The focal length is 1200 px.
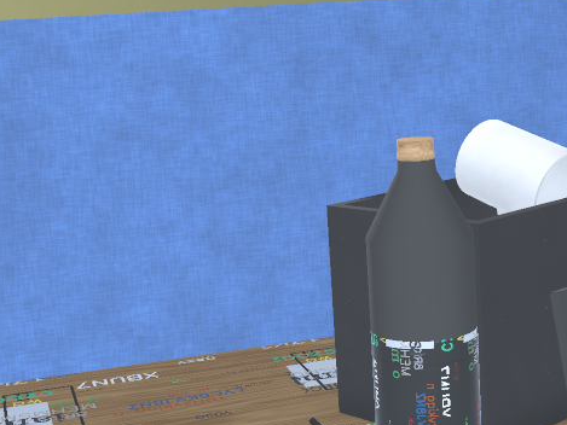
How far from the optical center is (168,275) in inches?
59.89

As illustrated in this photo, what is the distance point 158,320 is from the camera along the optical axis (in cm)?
152.7

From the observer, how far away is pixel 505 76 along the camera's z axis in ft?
5.240

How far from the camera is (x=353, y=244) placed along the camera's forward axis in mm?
1197

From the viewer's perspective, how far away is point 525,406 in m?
1.137

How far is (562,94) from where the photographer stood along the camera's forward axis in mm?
1623

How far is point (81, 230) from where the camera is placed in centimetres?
148.5

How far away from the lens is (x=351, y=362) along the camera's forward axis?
1228 mm

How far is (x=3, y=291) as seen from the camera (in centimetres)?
147.2
